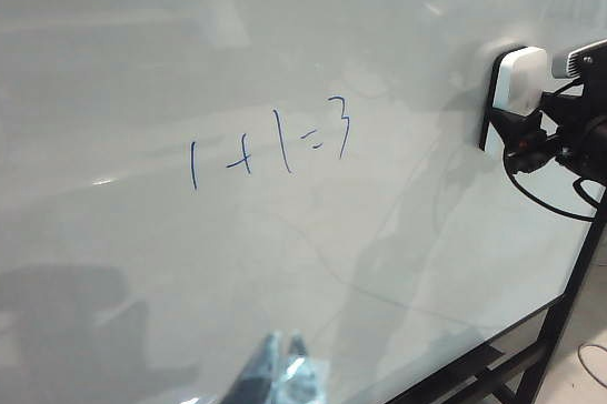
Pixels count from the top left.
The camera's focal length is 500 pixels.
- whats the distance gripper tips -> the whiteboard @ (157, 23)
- It measures 0.273 meters.
